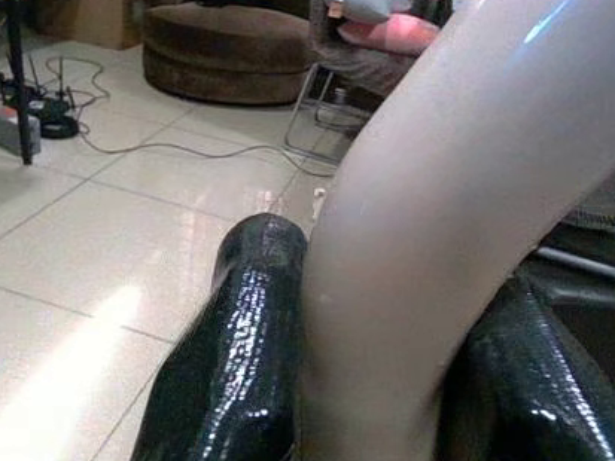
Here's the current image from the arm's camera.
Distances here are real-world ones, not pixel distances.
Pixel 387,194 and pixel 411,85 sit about 1.4cm from each other.
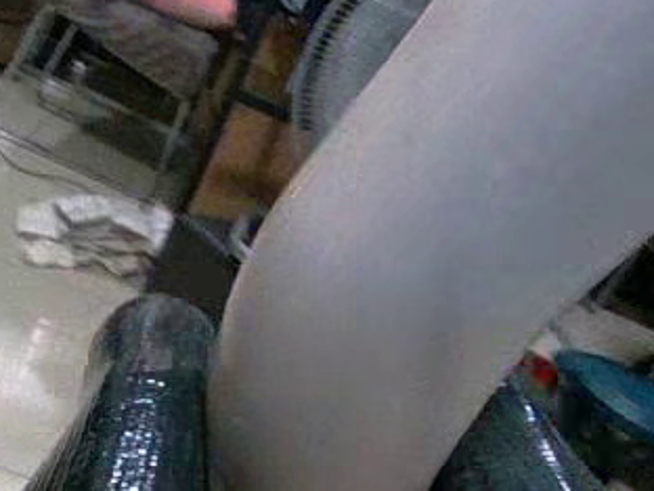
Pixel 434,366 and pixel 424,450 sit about 0.7cm from each other.
